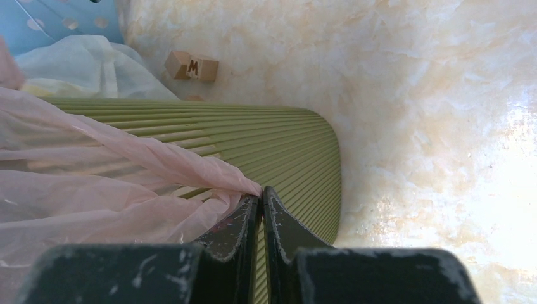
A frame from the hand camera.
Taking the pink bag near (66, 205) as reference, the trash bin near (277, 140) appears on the right side in the photo.
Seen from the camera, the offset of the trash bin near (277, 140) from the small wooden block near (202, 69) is 0.099 meters right, 0.105 meters down and 0.151 meters back.
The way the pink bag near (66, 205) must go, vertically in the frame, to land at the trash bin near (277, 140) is up.
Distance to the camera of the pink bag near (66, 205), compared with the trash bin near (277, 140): closer.
